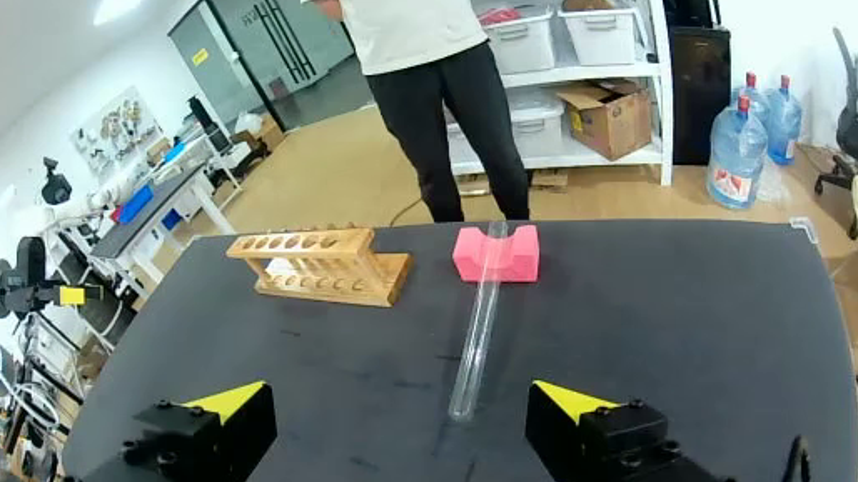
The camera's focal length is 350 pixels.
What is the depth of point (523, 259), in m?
0.319
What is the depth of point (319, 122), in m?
3.849
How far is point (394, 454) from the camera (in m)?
0.264
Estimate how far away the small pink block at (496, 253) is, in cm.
34.2
